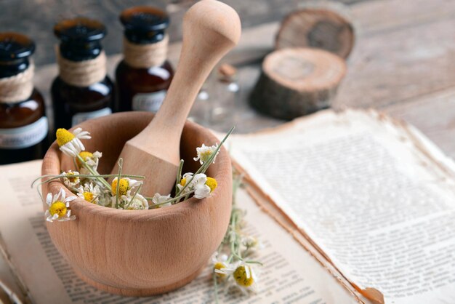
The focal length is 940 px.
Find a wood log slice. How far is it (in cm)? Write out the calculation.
Position in the image: (297, 82)
Edges: (250, 101), (344, 63)
Span in the image = √((344 - 250)² + (101 - 63)²) = 101 px
Physical span ≈ 8.8 cm
Distance from the camera = focal length · physical span / span in the image = 940 · 8.8 / 101 = 81.9 cm
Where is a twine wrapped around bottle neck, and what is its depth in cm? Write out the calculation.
Position in the image: (82, 70)
Edges: (59, 70), (105, 70)
Span in the image = 105 - 59 = 46 px
Physical span ≈ 3.5 cm
Distance from the camera = focal length · physical span / span in the image = 940 · 3.5 / 46 = 71.5 cm
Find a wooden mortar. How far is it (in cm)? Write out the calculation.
Position in the image: (141, 231)
Edges: (46, 222), (228, 217)
Span in the image = √((228 - 46)² + (222 - 217)²) = 182 px
Physical span ≈ 10.8 cm
Distance from the camera = focal length · physical span / span in the image = 940 · 10.8 / 182 = 55.8 cm
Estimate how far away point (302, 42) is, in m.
0.92
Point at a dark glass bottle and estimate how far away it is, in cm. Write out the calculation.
Position in the image: (80, 74)
Edges: (80, 122), (81, 17)
Span in the image = √((81 - 80)² + (122 - 17)²) = 105 px
Physical span ≈ 7.9 cm
Distance from the camera = focal length · physical span / span in the image = 940 · 7.9 / 105 = 70.7 cm
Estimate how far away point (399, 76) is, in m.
0.88
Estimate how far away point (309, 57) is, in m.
0.86
